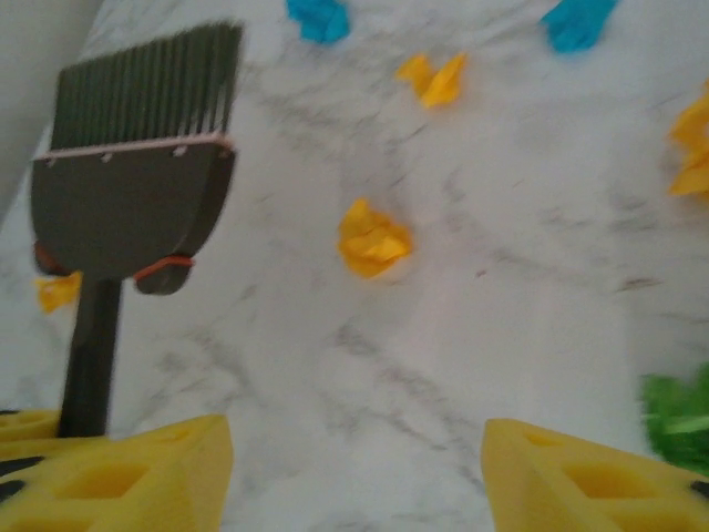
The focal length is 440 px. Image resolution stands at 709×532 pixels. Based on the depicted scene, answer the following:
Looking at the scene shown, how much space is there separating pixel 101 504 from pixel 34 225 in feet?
0.763

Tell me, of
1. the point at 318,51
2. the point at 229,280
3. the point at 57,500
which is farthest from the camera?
the point at 318,51

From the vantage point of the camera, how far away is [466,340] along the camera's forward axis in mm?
214

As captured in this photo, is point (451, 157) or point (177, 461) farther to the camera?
point (451, 157)

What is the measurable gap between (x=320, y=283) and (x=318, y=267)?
1.1 centimetres

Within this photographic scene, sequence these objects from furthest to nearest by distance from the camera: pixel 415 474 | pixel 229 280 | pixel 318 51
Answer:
pixel 318 51
pixel 229 280
pixel 415 474

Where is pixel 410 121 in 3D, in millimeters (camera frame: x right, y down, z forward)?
(35, -94, 274)

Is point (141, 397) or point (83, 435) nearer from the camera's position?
point (83, 435)

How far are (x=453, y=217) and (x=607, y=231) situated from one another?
75mm

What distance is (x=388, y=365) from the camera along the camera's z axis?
231mm

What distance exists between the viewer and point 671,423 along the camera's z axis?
0.152 metres

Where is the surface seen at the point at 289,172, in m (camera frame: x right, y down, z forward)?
(-0.047, -0.070, 0.316)

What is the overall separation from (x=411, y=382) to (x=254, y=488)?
0.113m

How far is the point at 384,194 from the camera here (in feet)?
0.876

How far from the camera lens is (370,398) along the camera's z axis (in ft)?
0.757

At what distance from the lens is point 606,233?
0.649 feet

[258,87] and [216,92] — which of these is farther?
[258,87]

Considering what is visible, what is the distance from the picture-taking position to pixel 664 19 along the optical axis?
215mm

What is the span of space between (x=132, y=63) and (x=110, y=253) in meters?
0.094

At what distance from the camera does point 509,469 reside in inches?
3.21

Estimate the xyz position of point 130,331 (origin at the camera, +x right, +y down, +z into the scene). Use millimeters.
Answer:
(-182, 50, 352)

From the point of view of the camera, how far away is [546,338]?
0.645 ft

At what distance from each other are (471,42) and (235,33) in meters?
0.154
